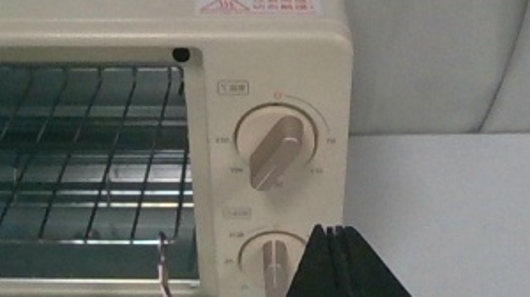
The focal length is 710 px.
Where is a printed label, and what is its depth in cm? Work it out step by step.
Position in the image: (211, 4)
Edges: (196, 4), (320, 4)
Span in pixels = 320 - 196 = 124 px
Physical span ≈ 5.5 cm
Depth = focal length * physical span / span in pixels = 710 * 5.5 / 124 = 31.5 cm
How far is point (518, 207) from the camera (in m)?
0.507
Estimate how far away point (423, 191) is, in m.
0.522
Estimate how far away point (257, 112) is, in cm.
30.6
